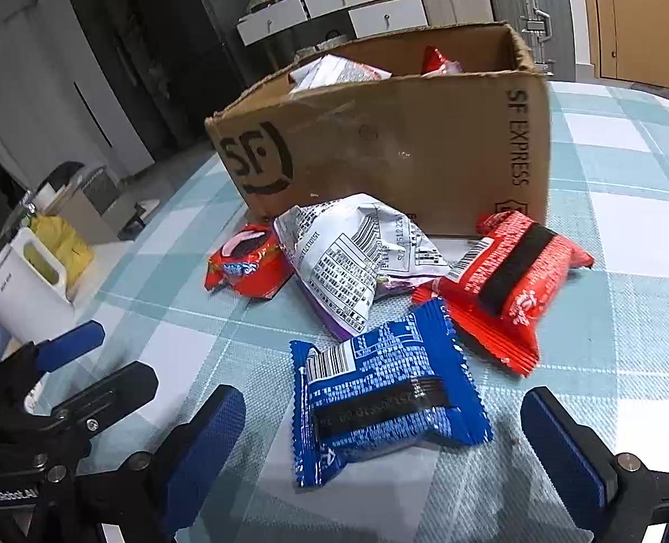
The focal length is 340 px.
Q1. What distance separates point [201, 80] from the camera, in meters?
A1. about 2.008 meters

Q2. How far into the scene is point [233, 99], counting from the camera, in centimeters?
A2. about 205.9 centimeters

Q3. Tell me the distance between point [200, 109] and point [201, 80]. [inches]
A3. about 10.3 inches

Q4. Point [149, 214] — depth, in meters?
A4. about 2.052 meters

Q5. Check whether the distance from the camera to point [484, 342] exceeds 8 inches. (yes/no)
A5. no

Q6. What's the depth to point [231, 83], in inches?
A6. about 77.0 inches

